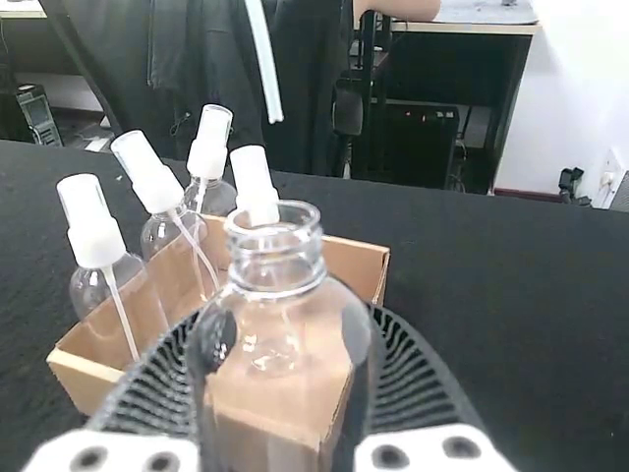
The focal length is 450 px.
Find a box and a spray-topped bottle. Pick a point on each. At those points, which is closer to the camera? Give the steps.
Box: pixel (88, 378), depth ≈ 22.4 cm
Spray-topped bottle: pixel (210, 196), depth ≈ 29.7 cm
Compare the depths: 22.4 < 29.7
Closer to the camera: box
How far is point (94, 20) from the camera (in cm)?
63.2
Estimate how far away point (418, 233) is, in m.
0.39
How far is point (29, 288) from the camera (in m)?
0.34
